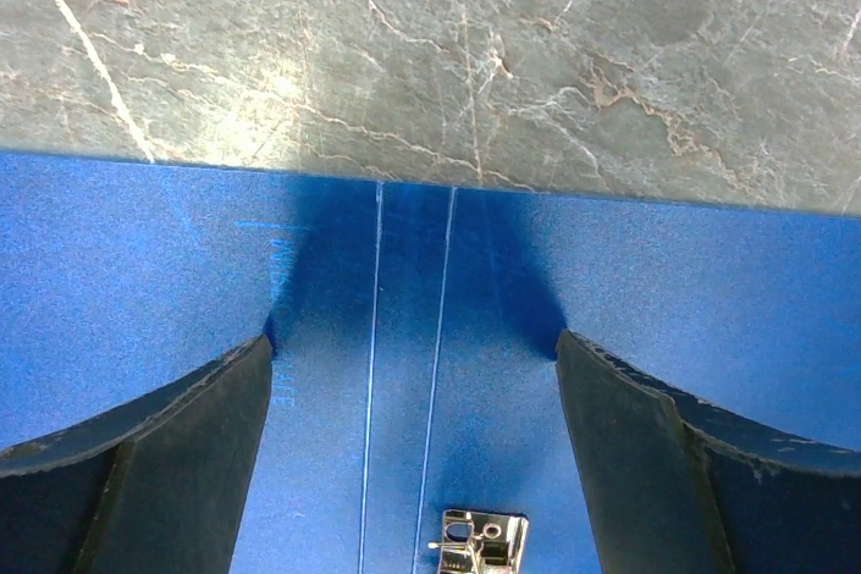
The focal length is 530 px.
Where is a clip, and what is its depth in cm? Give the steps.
Position in the image: (480, 539)
Endpoints: (440, 541), (525, 541)
Size in the image = 525 − 440 = 85 px
Actual size ≈ 2.7 cm
Depth = focal length × actual size / size in the image = 530 × 2.7 / 85 = 16.8 cm
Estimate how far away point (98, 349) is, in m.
0.148
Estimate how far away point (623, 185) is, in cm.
12.9
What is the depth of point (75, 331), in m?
0.146
